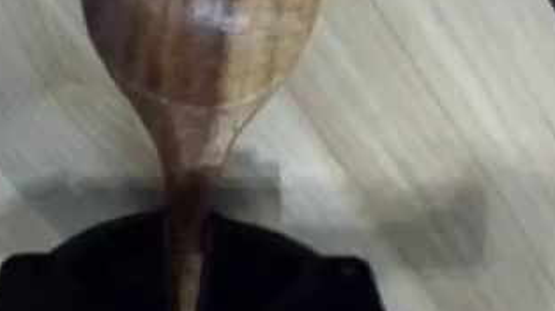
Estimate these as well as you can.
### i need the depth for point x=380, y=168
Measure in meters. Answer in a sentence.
Looking through the camera, point x=380, y=168 is about 0.216 m away.

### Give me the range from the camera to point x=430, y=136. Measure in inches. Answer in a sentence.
The depth of point x=430, y=136 is 8.6 in.

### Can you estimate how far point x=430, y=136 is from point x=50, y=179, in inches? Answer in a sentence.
A string stretched from point x=50, y=179 to point x=430, y=136 would measure 4.8 in.

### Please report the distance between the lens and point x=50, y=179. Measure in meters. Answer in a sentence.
Looking through the camera, point x=50, y=179 is about 0.192 m away.

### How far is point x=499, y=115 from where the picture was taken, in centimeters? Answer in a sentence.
The distance between the lens and point x=499, y=115 is 22.3 cm.

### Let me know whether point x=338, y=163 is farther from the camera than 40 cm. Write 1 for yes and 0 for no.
0

